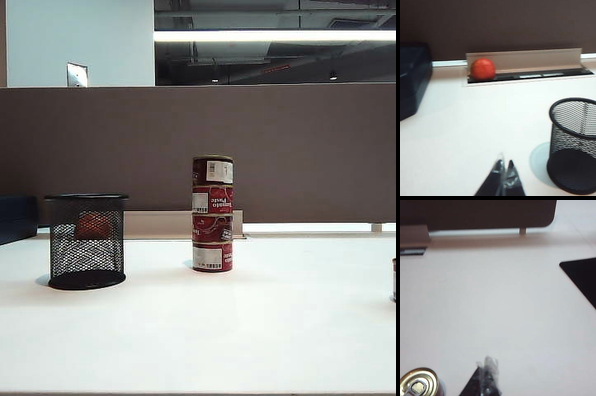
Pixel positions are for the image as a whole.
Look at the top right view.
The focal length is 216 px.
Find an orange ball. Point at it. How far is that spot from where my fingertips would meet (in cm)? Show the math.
Where the fingertips would meet: pixel (504, 169), depth ≈ 9.5 cm
Orange ball: pixel (483, 68), depth ≈ 58.8 cm
Ahead = object depth − fingertip depth = 58.8 − 9.5 = 49.3 cm
Right of the fingertips ≈ -10.4 cm
Down from the fingertips ≈ -7.4 cm
Distance = √(ahead² + right² + down²) = √(49.3² + (-10.4)² + (-7.4)²) = 50.9 cm
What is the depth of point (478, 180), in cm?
30.0
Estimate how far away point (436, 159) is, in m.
0.334
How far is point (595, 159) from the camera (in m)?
0.270
